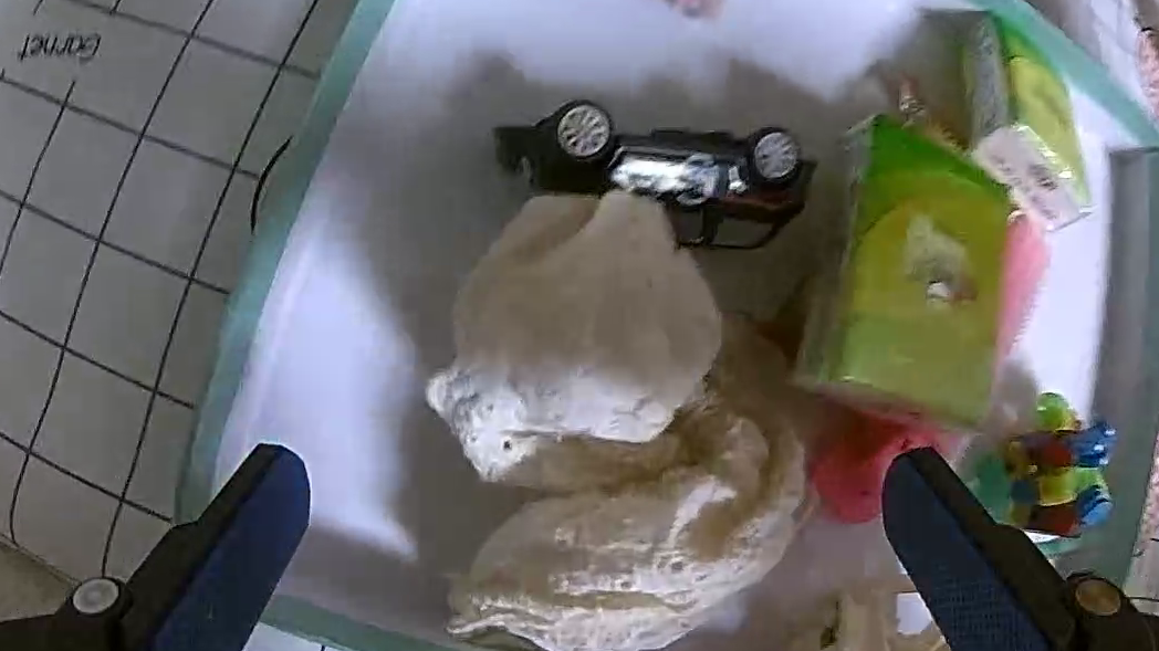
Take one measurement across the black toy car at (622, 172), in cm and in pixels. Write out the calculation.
True size ≈ 6.9 cm
Edges: (497, 154), (805, 199)
Apparent size = √((805 - 497)² + (199 - 154)²) = 311 px
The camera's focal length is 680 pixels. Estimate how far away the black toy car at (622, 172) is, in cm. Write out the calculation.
Distance = focal length · true size / apparent size = 680 · 6.9 / 311 = 15.1 cm
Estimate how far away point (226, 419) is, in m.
0.126
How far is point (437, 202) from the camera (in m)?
0.157
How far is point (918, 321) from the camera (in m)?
0.132
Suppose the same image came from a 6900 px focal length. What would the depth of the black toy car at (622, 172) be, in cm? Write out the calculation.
Distance = focal length · true size / apparent size = 6900 · 6.9 / 311 = 153.1 cm
